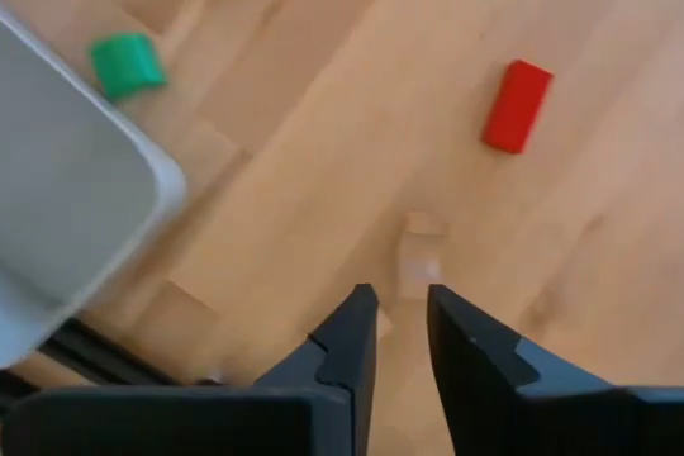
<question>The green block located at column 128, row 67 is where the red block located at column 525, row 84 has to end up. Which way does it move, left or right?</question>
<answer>left</answer>
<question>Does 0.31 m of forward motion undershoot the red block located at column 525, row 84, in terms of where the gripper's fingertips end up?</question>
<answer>nope</answer>
